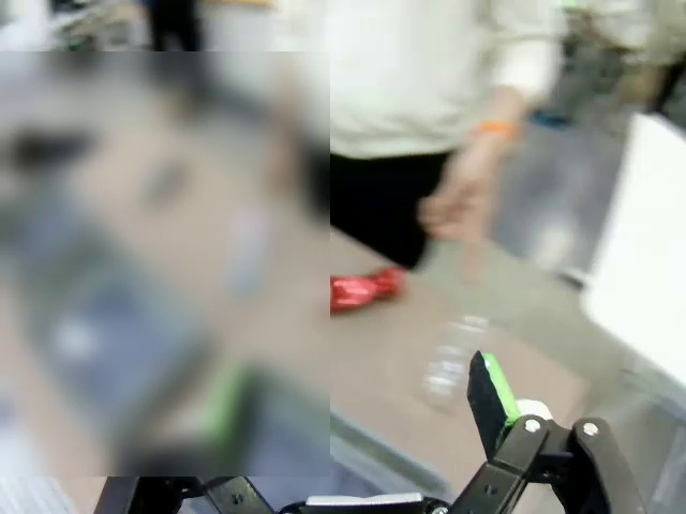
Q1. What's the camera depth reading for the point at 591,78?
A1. Approximately 94.1 inches.

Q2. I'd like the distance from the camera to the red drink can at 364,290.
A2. I'd say 21.7 inches.

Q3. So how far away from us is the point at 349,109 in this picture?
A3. Somewhere near 24.6 inches.

